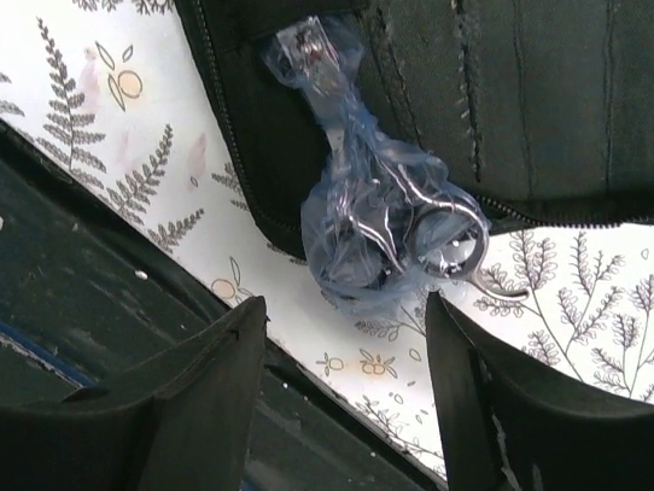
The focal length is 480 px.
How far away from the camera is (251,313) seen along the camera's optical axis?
12.8 centimetres

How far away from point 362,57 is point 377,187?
0.036m

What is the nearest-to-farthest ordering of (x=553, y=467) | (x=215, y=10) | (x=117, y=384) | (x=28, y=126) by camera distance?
(x=553, y=467) → (x=117, y=384) → (x=215, y=10) → (x=28, y=126)

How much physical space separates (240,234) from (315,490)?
0.136 metres

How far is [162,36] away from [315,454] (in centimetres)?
17.6

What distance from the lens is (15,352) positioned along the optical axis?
0.193 meters

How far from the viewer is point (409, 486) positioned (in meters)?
0.217

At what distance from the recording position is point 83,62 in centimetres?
14.0

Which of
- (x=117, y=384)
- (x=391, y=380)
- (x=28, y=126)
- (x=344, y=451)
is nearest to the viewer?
(x=117, y=384)

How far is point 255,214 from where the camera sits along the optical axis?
15.6 centimetres

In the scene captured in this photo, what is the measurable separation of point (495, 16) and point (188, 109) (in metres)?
0.091

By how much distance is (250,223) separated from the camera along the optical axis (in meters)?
0.159

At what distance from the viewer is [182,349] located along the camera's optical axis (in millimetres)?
102

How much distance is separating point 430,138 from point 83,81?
0.340 ft

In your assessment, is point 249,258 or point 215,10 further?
point 249,258

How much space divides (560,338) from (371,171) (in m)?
0.099

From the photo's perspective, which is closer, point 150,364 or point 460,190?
point 150,364

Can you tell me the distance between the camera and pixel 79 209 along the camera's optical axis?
0.545ft

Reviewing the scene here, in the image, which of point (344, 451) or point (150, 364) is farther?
point (344, 451)

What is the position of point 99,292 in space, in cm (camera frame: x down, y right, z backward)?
(1.8, -8.5, -18.1)

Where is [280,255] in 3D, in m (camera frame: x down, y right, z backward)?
(0.003, -0.016, -0.164)

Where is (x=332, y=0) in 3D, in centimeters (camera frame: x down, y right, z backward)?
(-6.3, 0.1, -12.2)

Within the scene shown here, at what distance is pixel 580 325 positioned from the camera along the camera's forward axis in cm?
16.7
